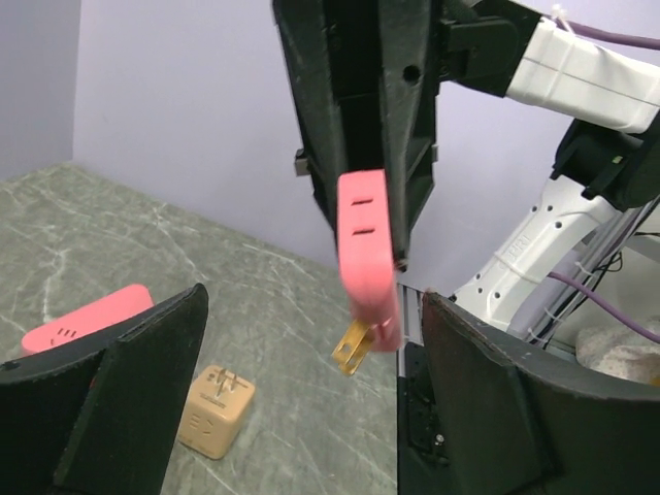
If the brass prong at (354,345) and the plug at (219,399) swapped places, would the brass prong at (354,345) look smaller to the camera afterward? Yes.
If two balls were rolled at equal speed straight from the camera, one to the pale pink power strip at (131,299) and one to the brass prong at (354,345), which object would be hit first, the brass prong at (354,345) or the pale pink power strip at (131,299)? The brass prong.
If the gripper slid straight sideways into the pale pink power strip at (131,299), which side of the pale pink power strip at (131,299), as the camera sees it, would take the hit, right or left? Right.
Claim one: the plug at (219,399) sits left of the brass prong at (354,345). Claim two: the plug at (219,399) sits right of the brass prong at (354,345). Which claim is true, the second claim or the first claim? The first claim.
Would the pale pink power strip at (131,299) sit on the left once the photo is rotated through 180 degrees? No.
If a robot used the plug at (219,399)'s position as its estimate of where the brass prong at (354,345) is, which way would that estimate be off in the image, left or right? Left.
